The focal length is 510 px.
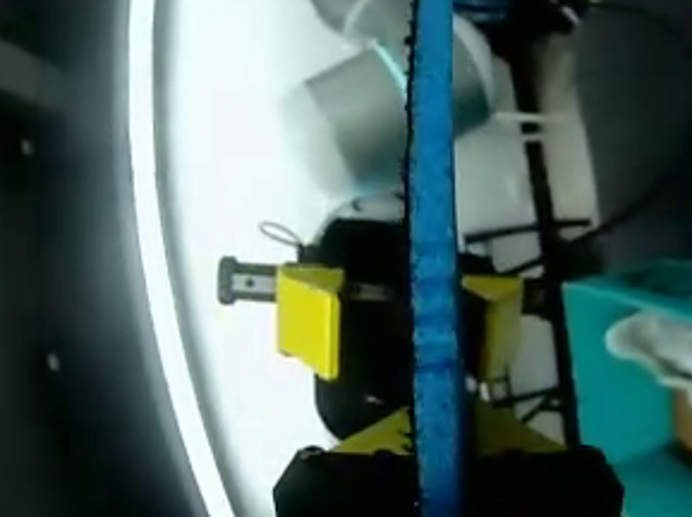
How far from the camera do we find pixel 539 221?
303.2 centimetres

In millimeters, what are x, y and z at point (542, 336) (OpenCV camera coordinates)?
(1248, 524, 3074)

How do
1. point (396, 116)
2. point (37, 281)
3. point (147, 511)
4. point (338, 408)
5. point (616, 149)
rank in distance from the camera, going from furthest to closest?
point (147, 511)
point (37, 281)
point (616, 149)
point (396, 116)
point (338, 408)

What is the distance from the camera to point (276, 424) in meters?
3.300

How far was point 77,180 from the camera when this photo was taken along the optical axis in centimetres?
291.2

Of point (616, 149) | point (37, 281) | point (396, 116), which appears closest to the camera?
point (396, 116)

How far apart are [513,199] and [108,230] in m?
2.566

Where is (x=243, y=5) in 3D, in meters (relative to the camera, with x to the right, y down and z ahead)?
(-0.773, -1.674, 3.103)

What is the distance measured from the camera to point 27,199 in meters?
2.711

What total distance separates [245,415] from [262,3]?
276.0 centimetres

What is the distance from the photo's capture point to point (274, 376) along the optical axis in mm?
3262

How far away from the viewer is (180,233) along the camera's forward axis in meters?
3.253

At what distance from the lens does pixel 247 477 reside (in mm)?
3380

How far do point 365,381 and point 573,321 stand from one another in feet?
1.482

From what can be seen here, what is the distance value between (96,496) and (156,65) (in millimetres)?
2886

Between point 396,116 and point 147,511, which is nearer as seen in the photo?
point 396,116

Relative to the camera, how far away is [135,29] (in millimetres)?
2738

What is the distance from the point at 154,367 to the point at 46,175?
1.403 m

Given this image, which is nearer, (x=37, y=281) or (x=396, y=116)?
(x=396, y=116)

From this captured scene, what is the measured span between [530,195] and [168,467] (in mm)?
3013

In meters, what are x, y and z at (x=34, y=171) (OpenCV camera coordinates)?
(-2.038, -0.485, 2.782)

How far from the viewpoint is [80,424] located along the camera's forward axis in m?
2.835
